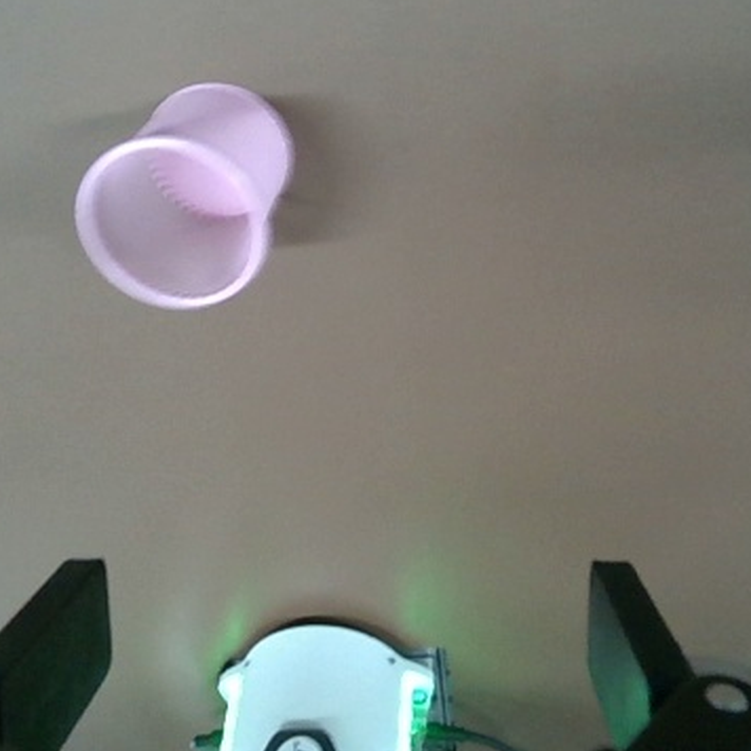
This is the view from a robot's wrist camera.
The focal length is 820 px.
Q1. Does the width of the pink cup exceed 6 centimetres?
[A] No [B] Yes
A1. B

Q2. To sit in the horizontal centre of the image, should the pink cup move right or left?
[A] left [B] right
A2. B

